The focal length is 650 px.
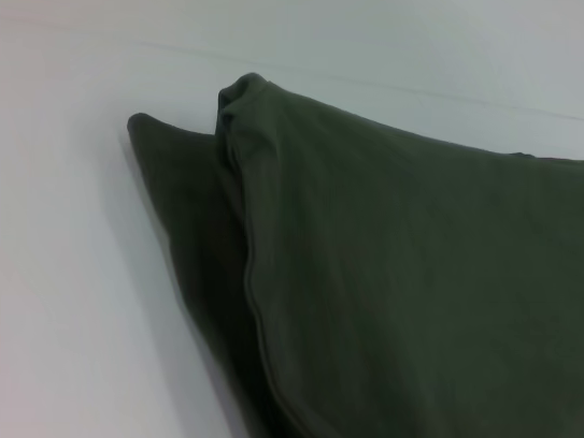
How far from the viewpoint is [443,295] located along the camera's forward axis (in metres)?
0.299

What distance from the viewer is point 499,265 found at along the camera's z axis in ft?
1.093

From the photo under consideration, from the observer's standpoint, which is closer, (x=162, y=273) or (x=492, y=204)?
(x=162, y=273)

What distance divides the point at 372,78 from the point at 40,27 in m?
0.210

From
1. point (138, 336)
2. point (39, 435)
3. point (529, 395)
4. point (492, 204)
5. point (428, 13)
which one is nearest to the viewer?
point (39, 435)

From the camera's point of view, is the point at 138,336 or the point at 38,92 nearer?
the point at 138,336

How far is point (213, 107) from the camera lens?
1.117 ft

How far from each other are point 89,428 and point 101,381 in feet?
0.055

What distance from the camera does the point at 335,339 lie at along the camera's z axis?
0.248 meters

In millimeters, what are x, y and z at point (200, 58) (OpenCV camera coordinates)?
(-51, -90, 367)

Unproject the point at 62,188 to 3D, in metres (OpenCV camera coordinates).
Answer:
(-0.091, -0.012, 0.260)

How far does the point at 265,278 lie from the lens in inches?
10.02

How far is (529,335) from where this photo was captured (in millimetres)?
308

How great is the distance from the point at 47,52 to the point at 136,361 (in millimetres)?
172

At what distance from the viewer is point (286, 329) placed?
244 millimetres

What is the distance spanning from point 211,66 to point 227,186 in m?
0.106

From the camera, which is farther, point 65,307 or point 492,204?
point 492,204

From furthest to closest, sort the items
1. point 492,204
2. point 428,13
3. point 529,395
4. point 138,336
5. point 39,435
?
1. point 428,13
2. point 492,204
3. point 529,395
4. point 138,336
5. point 39,435

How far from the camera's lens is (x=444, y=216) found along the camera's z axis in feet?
1.115

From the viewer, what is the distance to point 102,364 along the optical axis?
0.707ft

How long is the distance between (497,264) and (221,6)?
0.761 ft

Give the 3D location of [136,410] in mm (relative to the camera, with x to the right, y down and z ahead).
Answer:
(-50, 62, 210)

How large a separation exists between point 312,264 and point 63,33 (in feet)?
0.582
